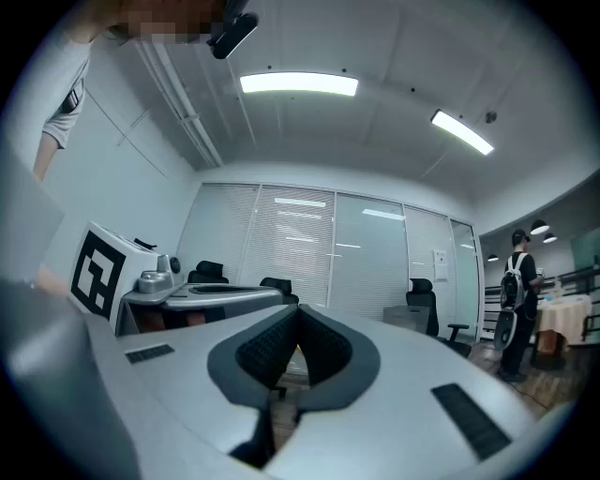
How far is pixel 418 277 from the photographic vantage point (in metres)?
1.58

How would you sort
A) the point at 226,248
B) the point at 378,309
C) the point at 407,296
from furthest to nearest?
the point at 226,248
the point at 378,309
the point at 407,296

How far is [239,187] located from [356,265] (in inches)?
77.78

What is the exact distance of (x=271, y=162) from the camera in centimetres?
211.1

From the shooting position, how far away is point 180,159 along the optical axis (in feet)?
5.38

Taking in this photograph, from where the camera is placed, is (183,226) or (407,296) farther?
(183,226)

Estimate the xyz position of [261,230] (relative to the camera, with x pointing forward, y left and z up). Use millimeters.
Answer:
(1766, 533, 80)

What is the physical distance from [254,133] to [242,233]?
201.3 cm

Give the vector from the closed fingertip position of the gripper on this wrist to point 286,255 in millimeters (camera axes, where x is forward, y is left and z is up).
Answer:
(1565, 188, -176)

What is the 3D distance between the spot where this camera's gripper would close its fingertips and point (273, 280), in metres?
1.47

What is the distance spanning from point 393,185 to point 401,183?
8.17 inches

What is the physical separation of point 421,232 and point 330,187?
1.56 metres

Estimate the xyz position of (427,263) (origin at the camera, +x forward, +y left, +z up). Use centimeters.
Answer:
(163.2, -179.4, -39.9)

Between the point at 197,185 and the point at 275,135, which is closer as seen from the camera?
the point at 197,185

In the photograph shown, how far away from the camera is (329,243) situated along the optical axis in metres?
1.73

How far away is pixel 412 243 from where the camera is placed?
172.8 cm

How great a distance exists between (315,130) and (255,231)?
206.3 centimetres

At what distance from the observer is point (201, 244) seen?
1.69 m

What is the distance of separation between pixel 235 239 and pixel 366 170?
224.6 cm

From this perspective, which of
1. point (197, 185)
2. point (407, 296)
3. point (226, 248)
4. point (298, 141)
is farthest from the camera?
point (298, 141)

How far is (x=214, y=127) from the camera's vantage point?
1867mm

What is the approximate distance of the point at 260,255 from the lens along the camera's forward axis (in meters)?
1.67

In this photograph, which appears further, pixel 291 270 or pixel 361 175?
pixel 361 175

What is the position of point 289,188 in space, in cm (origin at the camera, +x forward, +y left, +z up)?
(196.8, 19.4, 68.3)

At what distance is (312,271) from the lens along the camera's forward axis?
1617 millimetres

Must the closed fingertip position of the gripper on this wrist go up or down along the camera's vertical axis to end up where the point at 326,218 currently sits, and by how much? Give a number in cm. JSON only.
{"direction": "up", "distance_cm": 28.2}

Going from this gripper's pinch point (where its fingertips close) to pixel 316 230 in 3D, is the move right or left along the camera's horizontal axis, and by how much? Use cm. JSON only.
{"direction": "right", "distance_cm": 18.0}
